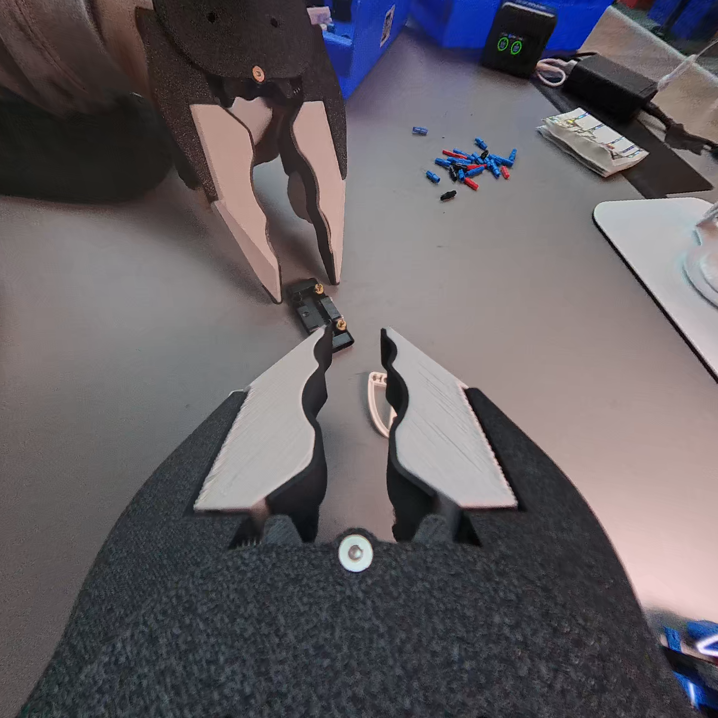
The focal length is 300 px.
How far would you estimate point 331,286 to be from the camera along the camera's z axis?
21.9cm

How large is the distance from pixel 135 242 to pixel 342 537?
0.822 ft

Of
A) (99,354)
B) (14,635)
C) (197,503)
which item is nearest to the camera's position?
(197,503)

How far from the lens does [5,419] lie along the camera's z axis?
0.154 m

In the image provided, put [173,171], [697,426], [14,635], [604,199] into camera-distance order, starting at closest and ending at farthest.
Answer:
[14,635], [697,426], [173,171], [604,199]

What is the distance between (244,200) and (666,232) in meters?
0.385

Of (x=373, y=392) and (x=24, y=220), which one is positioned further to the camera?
(x=24, y=220)

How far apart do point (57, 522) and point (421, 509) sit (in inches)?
6.76

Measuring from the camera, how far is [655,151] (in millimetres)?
376

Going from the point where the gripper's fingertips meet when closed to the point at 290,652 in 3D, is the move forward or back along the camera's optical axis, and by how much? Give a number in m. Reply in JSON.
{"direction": "back", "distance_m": 0.111}

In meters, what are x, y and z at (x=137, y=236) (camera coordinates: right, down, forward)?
(-0.160, -0.088, 0.217)

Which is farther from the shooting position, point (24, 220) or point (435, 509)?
point (24, 220)

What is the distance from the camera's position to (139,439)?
0.158 metres

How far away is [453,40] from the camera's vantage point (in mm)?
427

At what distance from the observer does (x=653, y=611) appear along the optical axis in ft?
0.498

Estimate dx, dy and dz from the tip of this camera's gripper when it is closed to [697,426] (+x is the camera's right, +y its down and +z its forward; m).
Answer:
(0.229, 0.060, 0.051)

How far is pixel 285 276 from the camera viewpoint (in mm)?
218

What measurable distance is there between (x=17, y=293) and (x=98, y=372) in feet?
0.266

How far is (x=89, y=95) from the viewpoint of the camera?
0.212 m

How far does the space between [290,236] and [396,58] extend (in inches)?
14.26

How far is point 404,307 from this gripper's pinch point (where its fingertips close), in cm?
7.7

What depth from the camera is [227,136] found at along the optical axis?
15.3 centimetres

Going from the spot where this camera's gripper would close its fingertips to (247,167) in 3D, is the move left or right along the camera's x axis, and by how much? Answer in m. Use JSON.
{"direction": "left", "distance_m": 0.060}

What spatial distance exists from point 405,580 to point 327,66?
23.4 cm

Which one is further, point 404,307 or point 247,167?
point 404,307

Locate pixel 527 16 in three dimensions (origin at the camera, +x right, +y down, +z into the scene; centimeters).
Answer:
(20.9, -42.4, 37.3)

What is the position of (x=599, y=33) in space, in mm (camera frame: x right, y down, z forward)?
(2203, -2984, 2758)
